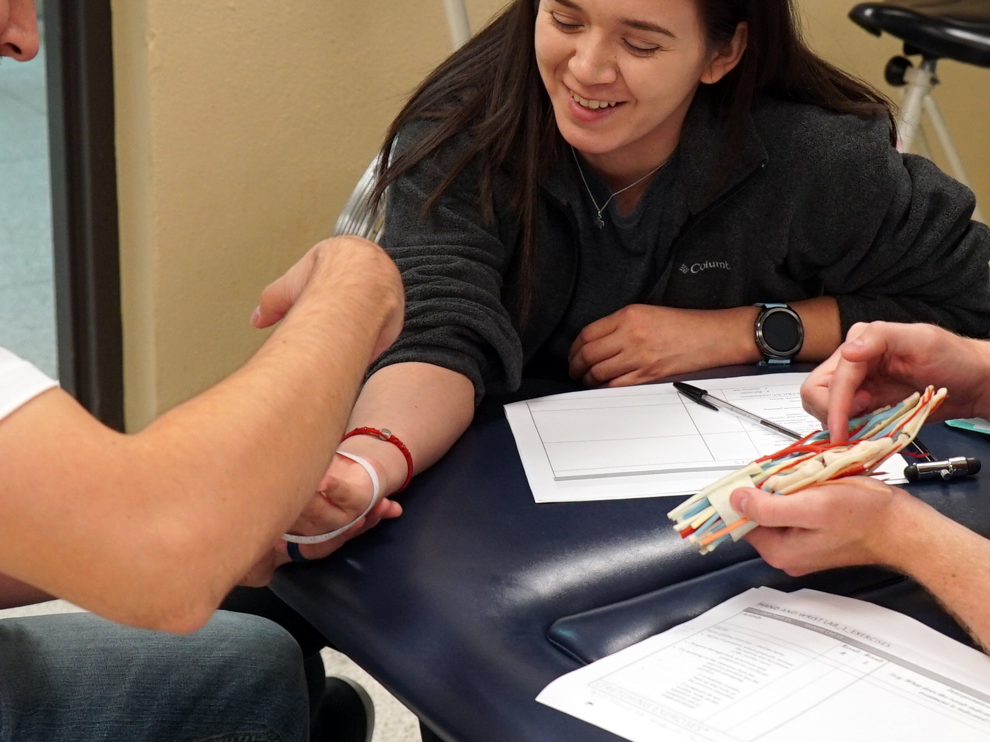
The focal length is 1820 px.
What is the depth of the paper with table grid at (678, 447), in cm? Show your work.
Opposite edges: (518, 449), (816, 424)
True size ~ 24.6 cm
Size in pixels = sqrt((816 - 518)**2 + (449 - 424)**2) = 299 px
Distance = focal length * true size / size in pixels = 1820 * 24.6 / 299 = 149.7 cm
